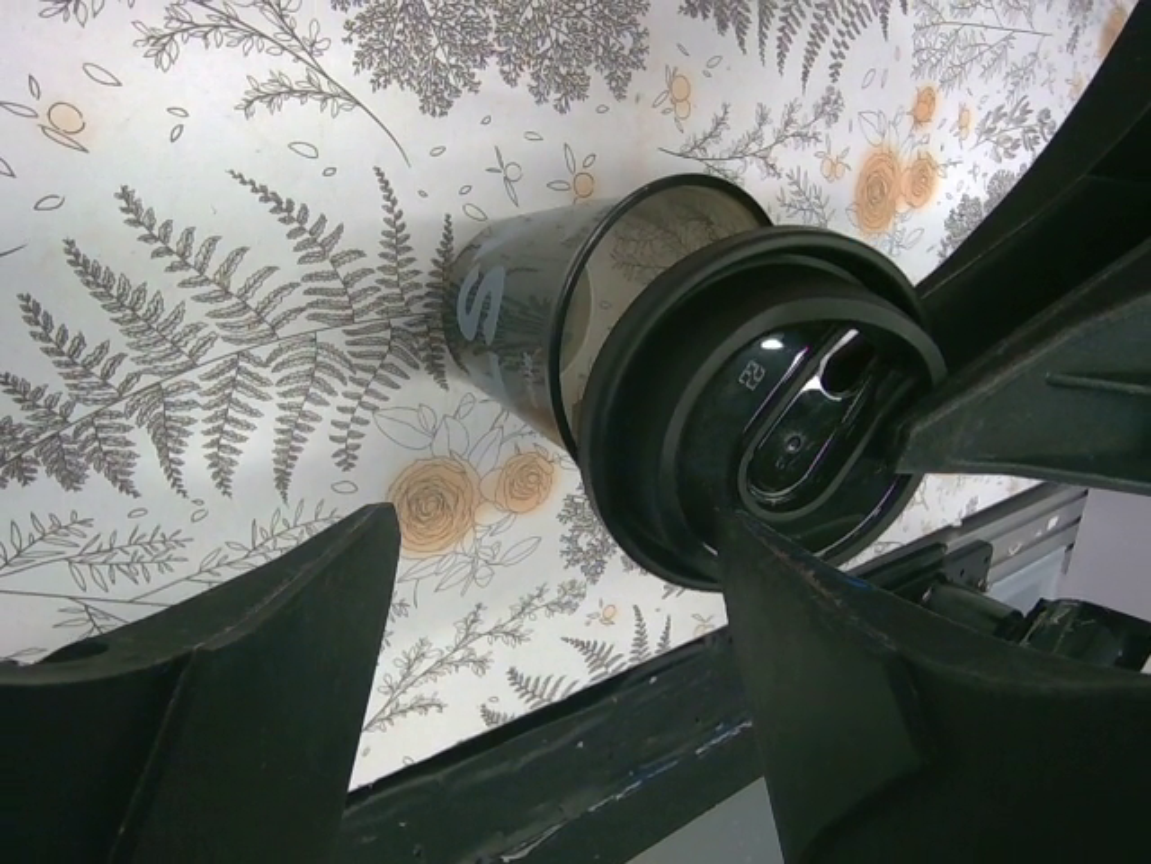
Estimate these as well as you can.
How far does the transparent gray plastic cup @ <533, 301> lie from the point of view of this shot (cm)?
17.8 centimetres
